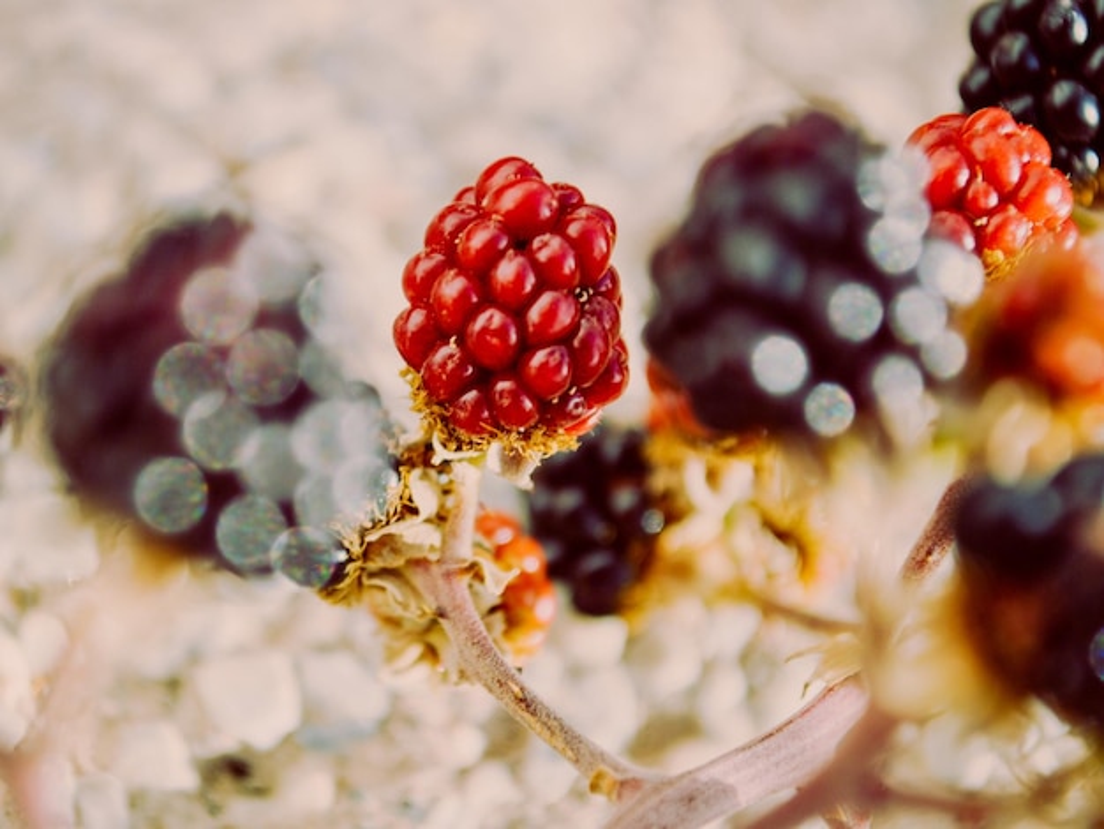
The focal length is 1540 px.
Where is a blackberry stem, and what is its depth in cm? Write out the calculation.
Pixel: (489, 657)
Opposite edges: (454, 466), (609, 798)
Size in pixels = √((609 − 454)² + (798 − 466)²) = 366 px
Physical size ≈ 2.3 cm
Depth = focal length × physical size / size in pixels = 1540 × 2.3 / 366 = 9.7 cm
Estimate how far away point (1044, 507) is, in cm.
9.3
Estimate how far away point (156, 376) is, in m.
0.094
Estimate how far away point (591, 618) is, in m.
0.125
